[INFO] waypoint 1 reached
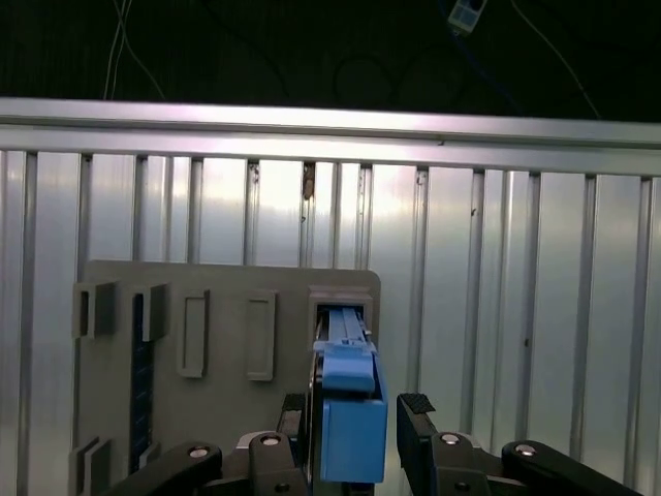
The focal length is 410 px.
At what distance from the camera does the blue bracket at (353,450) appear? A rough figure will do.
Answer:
Somewhere near 5 inches.
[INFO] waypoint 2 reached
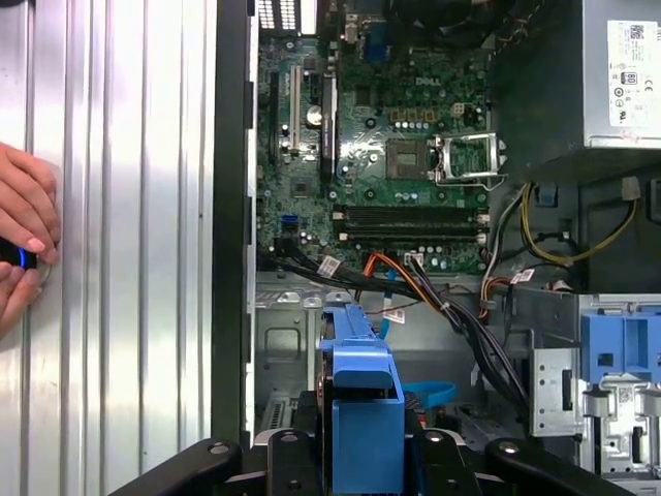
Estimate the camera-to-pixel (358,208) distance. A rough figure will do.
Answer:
17 inches.
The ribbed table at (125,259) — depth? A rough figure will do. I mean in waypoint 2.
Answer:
Estimated at 17 inches.
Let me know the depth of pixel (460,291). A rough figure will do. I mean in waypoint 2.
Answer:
The depth is 17 inches.
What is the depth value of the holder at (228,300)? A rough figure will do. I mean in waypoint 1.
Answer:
Somewhere near 11 inches.
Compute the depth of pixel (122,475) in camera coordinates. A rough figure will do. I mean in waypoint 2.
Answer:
17 inches.
